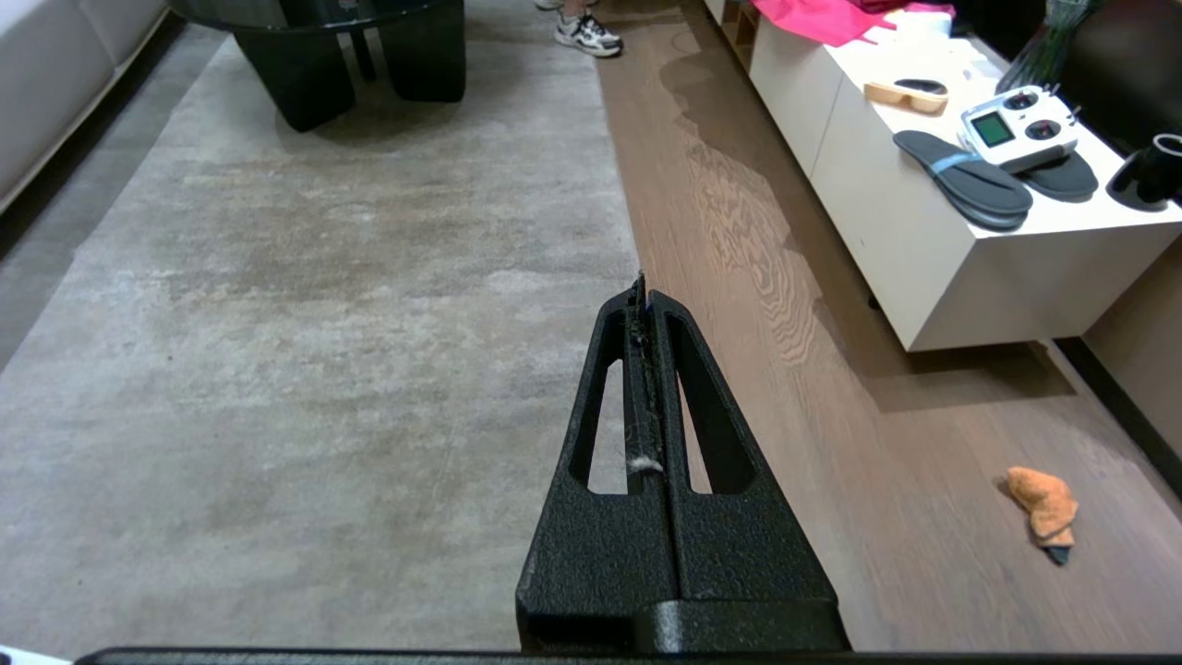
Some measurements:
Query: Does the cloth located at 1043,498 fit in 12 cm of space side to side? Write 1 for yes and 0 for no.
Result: 1
